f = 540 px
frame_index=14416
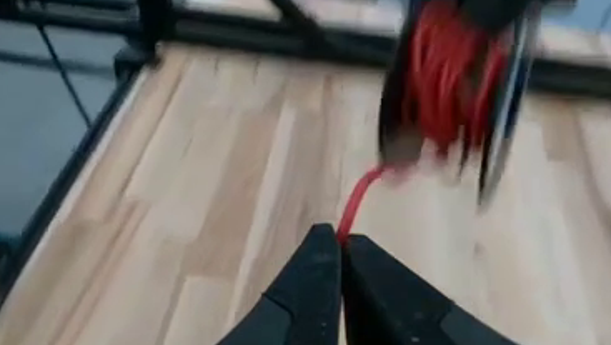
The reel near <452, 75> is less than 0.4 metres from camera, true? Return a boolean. True
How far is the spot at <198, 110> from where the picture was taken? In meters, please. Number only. 0.623
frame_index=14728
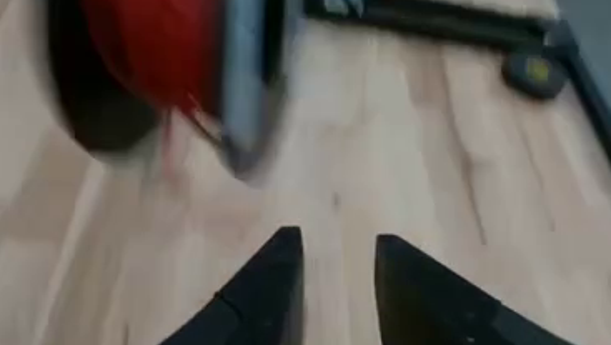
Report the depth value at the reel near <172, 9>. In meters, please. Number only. 0.089
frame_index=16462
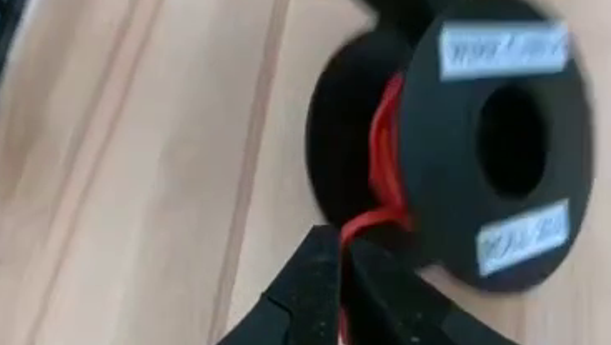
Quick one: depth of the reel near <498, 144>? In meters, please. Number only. 0.138
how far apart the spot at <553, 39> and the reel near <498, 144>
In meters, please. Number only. 0.029
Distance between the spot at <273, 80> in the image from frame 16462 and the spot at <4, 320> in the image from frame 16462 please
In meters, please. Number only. 0.148
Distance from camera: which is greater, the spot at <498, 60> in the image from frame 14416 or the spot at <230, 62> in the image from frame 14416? spot at <230, 62> in the image from frame 14416
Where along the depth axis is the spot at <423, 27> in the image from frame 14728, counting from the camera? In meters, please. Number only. 0.670
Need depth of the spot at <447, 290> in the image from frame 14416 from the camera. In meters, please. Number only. 0.483
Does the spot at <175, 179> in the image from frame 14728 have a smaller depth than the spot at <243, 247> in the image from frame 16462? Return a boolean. False
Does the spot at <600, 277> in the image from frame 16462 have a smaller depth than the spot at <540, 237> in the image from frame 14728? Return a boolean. True
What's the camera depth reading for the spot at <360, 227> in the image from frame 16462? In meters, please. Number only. 0.124
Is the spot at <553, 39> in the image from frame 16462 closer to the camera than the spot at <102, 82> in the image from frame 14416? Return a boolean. True
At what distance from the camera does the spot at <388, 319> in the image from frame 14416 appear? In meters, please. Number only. 0.072
